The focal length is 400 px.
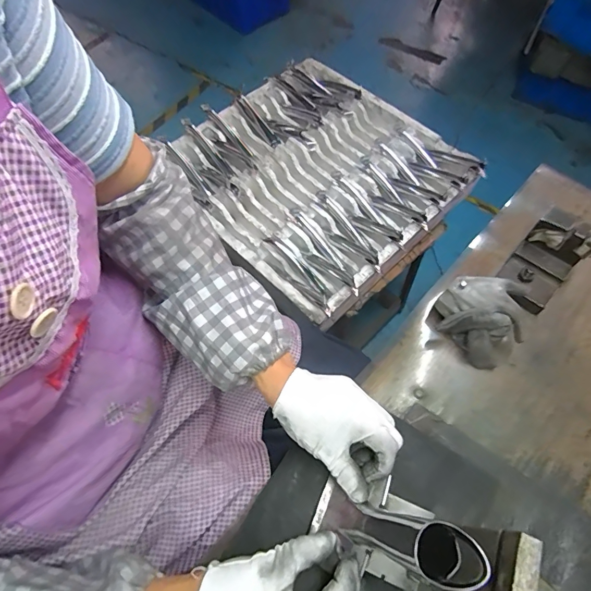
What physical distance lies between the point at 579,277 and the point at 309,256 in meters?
0.452

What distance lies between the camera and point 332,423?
354 millimetres

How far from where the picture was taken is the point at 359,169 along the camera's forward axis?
899mm

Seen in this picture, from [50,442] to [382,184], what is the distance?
761 millimetres

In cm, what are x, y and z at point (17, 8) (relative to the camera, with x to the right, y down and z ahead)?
(-16.1, -16.7, 23.2)

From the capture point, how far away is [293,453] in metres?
0.405

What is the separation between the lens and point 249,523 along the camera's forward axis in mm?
372

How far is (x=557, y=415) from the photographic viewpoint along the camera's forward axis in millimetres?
421

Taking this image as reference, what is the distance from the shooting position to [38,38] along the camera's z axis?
0.249 m

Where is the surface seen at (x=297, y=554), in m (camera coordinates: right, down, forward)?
(0.002, 0.206, 0.318)

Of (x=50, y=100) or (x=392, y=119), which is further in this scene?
(x=392, y=119)

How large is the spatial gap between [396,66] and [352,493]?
7.305ft

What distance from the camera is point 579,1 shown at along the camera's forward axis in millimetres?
1470

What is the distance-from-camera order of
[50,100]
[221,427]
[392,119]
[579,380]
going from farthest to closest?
[392,119], [221,427], [579,380], [50,100]

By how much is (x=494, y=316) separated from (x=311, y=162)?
0.637 m

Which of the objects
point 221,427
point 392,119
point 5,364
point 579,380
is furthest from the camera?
point 392,119

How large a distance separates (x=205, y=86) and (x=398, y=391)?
200.1 centimetres

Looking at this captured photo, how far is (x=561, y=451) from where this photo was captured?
406 millimetres

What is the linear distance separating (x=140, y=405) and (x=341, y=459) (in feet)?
0.695

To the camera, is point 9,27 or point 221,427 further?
point 221,427

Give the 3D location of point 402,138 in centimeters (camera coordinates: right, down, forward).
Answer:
(25.0, -36.6, 93.3)

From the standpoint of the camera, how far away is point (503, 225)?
1.739 ft
